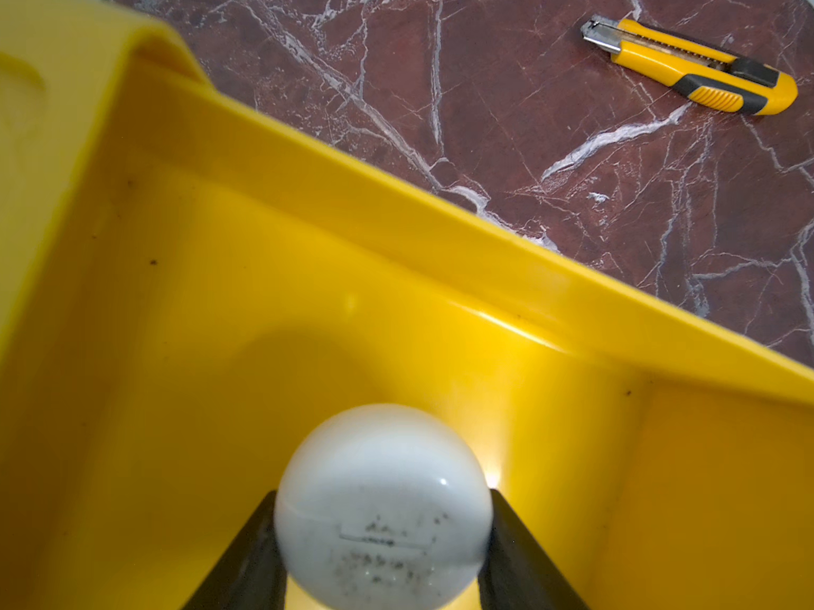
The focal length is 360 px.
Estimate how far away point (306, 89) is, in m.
0.285
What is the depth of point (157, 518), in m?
0.113
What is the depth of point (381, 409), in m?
0.081
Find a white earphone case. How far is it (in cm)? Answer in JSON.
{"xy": [382, 514], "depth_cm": 7.2}
